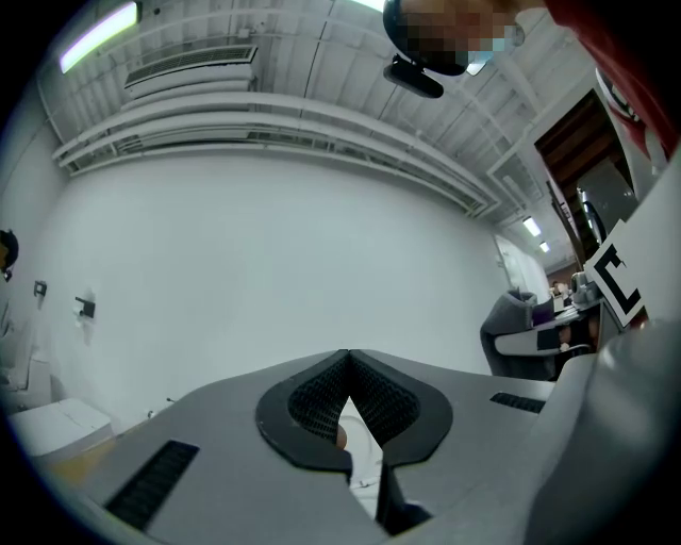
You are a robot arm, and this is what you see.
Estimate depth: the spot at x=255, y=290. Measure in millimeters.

809 mm

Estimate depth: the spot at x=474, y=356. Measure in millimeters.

1120 mm

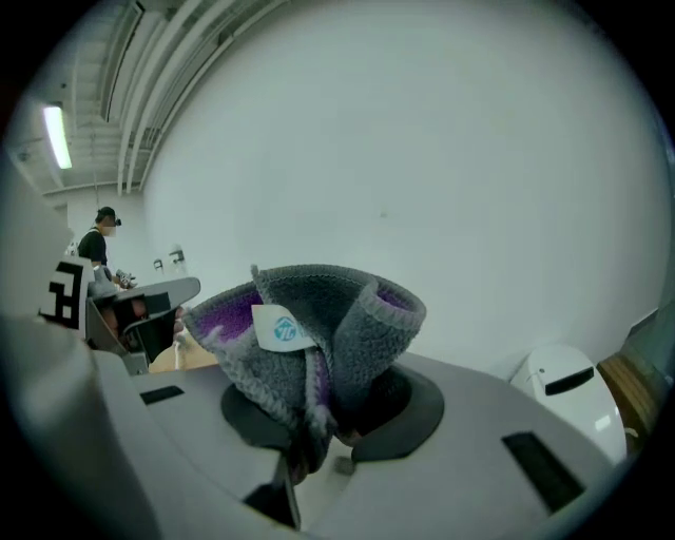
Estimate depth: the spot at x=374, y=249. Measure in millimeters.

511 mm

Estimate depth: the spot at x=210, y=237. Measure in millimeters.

836 mm

